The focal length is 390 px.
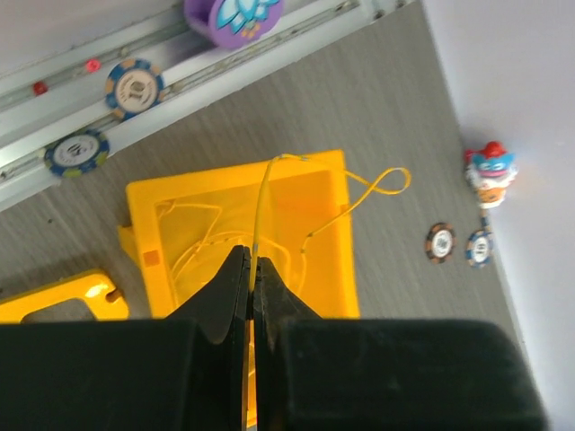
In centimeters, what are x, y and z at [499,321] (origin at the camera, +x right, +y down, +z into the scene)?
(24.2, 12.1, 45.9)

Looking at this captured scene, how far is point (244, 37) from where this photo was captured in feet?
0.882

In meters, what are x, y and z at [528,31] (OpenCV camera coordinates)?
(0.192, -0.147, 0.322)

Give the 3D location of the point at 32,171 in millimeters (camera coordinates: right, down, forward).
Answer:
(-154, -26, 222)

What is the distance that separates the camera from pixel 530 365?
522 millimetres

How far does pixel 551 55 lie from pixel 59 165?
37.1 cm

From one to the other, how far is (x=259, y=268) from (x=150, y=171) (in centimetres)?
15.1

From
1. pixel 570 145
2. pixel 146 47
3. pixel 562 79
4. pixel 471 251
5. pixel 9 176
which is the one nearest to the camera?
pixel 9 176

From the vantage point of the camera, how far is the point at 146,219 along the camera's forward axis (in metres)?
0.169

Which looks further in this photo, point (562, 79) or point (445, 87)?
point (445, 87)

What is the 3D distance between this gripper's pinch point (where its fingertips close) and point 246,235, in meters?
0.129

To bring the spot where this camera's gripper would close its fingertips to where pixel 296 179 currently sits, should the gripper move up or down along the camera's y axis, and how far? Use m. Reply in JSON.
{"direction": "up", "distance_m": 0.042}

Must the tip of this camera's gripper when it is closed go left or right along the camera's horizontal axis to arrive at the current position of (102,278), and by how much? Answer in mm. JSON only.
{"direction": "left", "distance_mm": 94}

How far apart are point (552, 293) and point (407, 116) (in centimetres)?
26.5

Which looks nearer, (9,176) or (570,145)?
(9,176)

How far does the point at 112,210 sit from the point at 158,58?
0.116 m

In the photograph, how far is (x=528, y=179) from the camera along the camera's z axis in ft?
1.281

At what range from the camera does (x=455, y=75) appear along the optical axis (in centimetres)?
38.0

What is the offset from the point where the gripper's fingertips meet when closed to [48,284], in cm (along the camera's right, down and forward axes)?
(-12.6, 2.2, 6.8)

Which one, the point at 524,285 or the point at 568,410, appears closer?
the point at 524,285

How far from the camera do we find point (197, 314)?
8.4 centimetres

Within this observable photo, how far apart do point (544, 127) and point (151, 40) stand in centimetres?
33.5

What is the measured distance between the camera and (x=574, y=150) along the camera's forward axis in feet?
1.136

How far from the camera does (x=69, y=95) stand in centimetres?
24.8

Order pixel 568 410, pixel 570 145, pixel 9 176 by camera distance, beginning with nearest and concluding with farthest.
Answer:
pixel 9 176, pixel 570 145, pixel 568 410

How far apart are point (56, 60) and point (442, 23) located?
1.072 feet

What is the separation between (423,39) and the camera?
35.9cm
